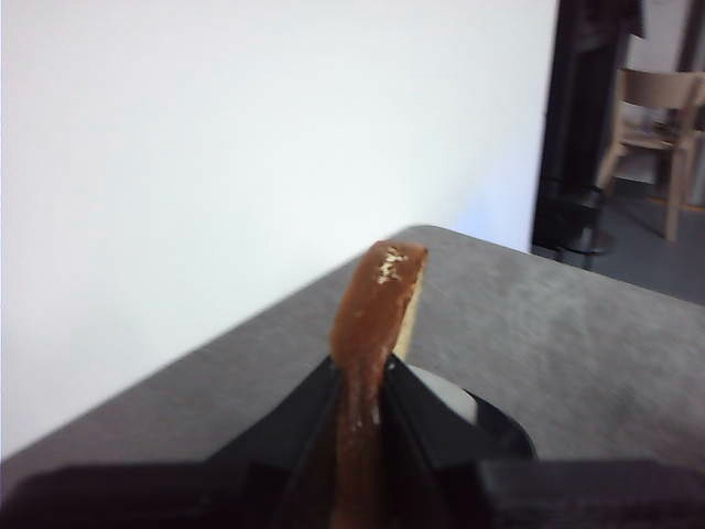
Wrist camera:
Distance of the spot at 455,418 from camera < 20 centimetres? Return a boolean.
true
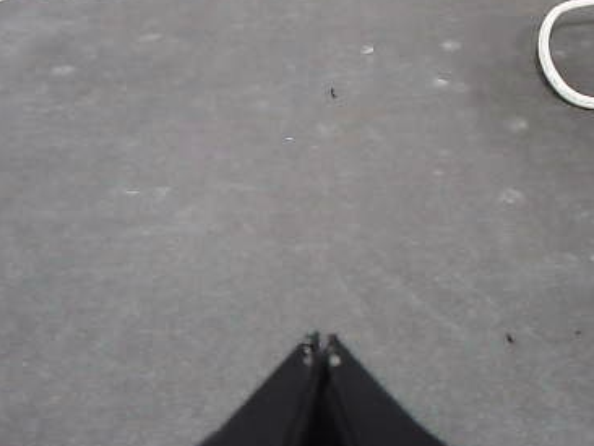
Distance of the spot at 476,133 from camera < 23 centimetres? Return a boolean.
false
